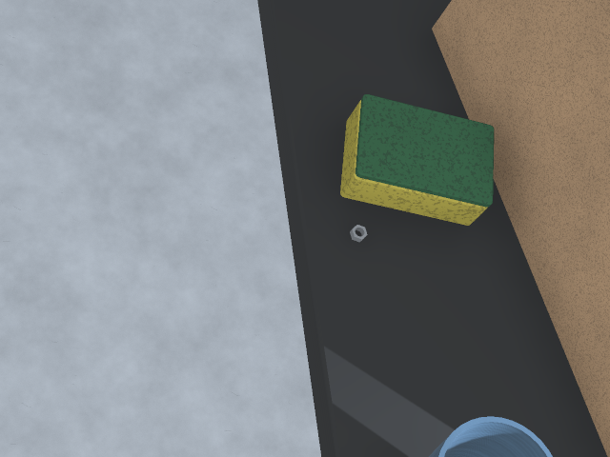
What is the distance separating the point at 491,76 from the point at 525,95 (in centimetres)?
4.1

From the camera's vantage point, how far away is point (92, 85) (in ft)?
5.585

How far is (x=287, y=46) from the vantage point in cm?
81.2

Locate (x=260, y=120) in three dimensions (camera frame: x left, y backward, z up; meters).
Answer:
(0.068, -1.765, 0.167)

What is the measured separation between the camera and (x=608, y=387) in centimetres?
74.0

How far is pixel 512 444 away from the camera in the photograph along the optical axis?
64.4cm

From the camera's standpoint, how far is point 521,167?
2.572 feet

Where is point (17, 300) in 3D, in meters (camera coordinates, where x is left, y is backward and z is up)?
(0.385, -1.534, -0.096)

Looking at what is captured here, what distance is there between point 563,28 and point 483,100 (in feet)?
0.355

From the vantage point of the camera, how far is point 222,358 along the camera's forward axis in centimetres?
158.8

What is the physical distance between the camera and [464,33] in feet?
2.687

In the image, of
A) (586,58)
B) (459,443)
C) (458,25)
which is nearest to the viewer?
(459,443)

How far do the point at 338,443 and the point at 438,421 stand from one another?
0.070 metres

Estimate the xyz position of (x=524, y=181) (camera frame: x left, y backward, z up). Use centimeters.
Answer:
(-15.0, -78.4, 3.2)

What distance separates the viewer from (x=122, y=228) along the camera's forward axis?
5.324 feet

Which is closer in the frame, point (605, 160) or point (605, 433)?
point (605, 160)

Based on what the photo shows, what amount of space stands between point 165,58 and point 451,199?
1.071 meters

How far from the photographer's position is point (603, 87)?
691 mm

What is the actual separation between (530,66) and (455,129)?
0.217 ft

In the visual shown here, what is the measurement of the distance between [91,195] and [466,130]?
943 millimetres

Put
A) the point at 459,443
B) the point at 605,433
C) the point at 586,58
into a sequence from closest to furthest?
1. the point at 459,443
2. the point at 586,58
3. the point at 605,433

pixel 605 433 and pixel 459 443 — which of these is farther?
pixel 605 433
